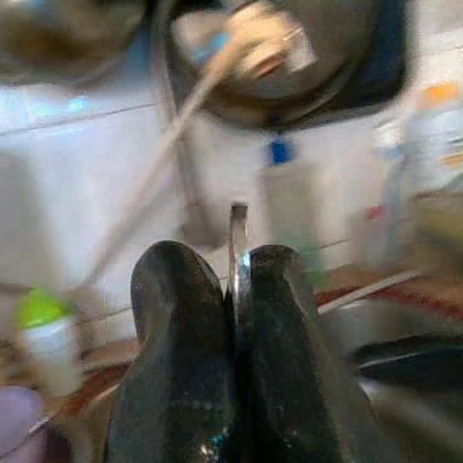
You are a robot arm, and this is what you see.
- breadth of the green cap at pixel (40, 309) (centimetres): 4.0
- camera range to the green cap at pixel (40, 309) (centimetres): 48.1
